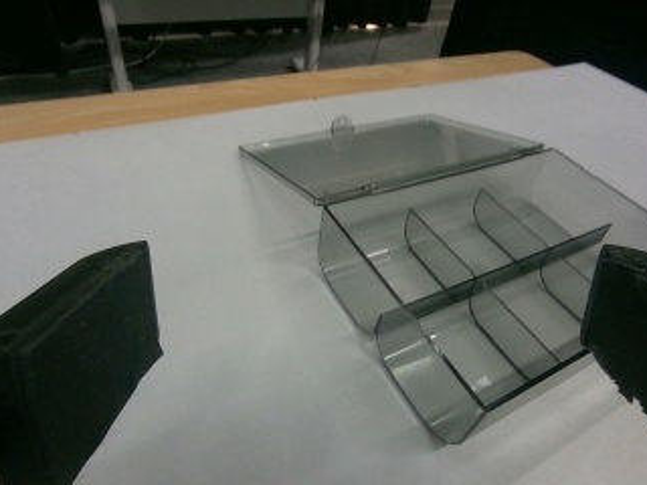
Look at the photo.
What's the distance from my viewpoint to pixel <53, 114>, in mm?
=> 372 millimeters
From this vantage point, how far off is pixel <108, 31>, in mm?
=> 1460 millimeters
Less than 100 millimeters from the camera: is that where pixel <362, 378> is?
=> nope
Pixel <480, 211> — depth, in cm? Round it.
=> 29 centimeters
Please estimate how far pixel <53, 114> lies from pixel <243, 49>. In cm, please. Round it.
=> 186 centimeters
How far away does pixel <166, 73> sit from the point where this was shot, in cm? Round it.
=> 178 centimeters
